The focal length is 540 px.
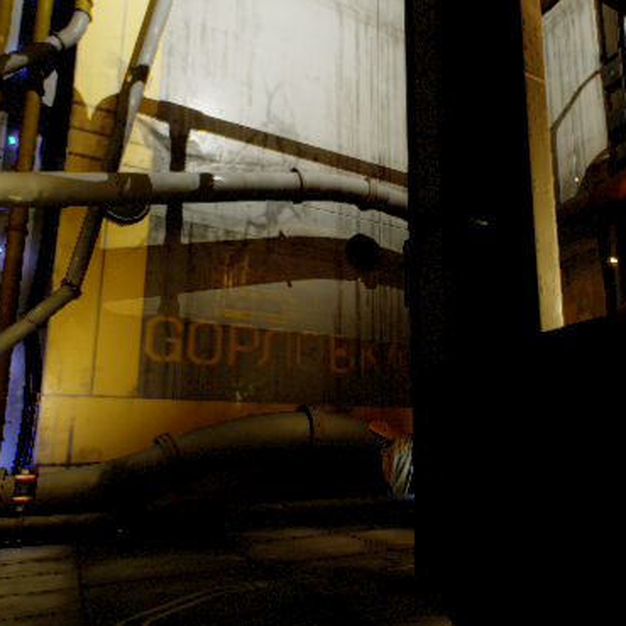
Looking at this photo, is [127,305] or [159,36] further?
[159,36]

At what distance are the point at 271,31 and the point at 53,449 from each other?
9183 mm

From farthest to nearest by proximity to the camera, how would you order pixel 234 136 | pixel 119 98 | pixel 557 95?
1. pixel 557 95
2. pixel 234 136
3. pixel 119 98

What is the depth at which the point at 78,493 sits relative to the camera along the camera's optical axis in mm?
7571

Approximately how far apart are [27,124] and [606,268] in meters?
10.7

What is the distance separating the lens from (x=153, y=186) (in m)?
9.02

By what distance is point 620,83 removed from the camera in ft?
34.9

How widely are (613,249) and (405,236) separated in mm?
4406

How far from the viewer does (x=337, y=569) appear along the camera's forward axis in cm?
481

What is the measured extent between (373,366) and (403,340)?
38.5 inches

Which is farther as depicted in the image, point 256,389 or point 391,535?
point 256,389

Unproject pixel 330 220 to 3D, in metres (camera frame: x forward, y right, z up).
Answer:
(11.58, 0.44, 1.90)

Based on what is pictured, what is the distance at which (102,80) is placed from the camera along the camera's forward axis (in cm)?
1040

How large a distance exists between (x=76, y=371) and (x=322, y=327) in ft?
14.2

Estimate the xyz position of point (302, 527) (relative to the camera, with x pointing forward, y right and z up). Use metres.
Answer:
(7.67, -0.13, -3.08)

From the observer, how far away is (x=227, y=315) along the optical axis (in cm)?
1026

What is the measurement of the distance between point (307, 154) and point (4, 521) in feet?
27.4

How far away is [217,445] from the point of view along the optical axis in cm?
838

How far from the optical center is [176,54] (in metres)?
11.1

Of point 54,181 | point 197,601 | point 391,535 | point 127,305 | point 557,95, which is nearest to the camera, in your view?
point 197,601

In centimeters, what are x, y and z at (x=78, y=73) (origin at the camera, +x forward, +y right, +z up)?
(1026, -391, 406)

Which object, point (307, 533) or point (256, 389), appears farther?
point (256, 389)

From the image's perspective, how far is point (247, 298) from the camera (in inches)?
412
